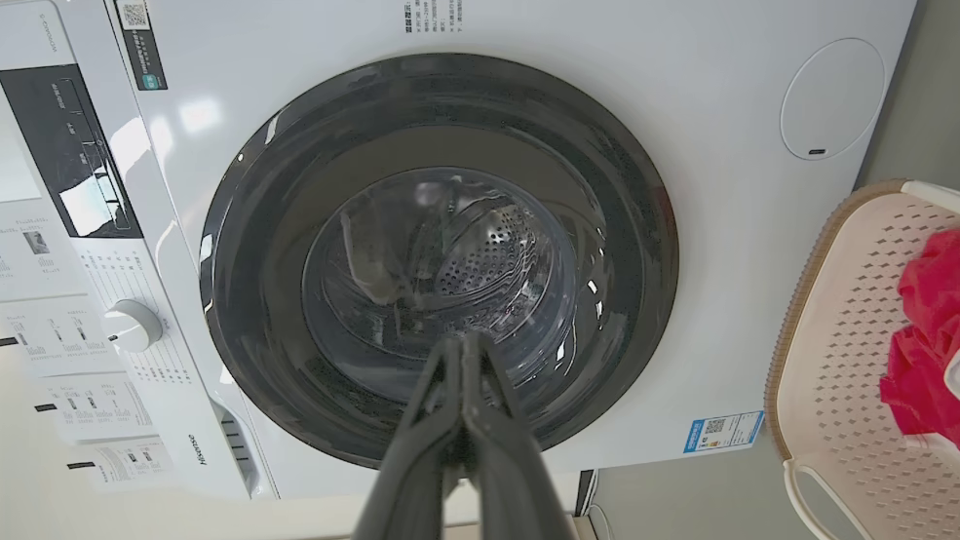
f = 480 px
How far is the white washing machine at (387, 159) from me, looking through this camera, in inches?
about 16.5 in

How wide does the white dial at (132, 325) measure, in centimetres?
about 5.3 cm

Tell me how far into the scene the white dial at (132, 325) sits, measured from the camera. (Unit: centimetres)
about 49.7 cm

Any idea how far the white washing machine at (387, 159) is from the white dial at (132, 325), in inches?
about 12.9 in

